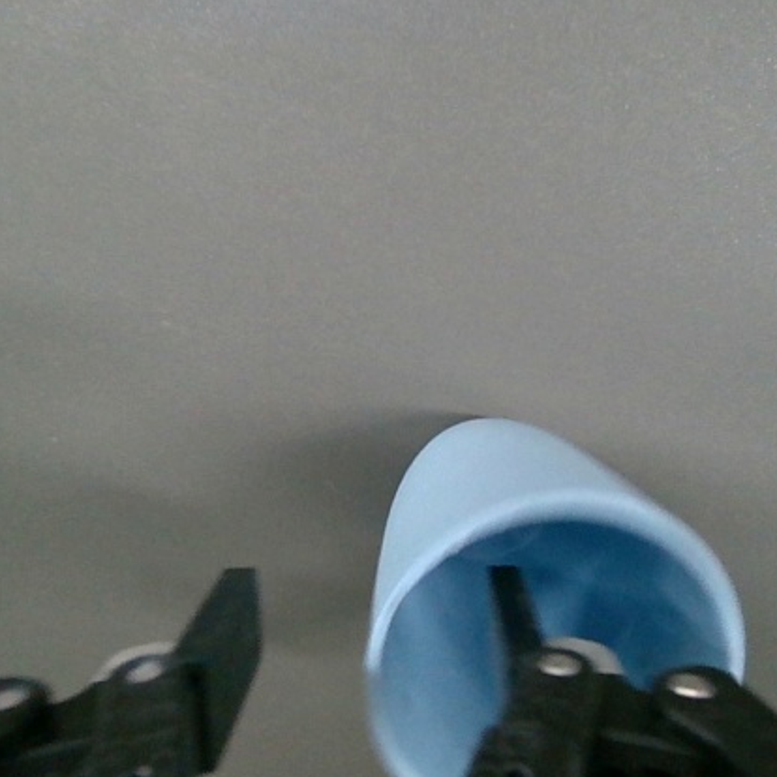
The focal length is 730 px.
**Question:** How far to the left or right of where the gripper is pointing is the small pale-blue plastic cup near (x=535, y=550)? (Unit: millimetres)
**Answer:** 47 mm to the right

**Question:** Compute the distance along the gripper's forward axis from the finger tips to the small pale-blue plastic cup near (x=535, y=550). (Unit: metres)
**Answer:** 0.063 m

